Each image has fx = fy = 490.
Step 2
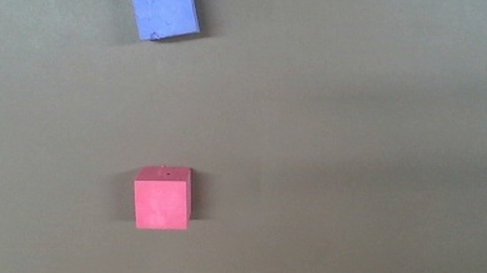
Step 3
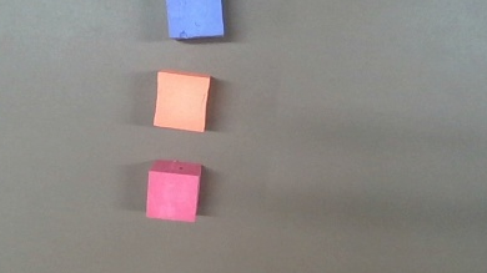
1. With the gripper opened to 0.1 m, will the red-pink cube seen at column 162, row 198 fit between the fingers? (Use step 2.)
yes
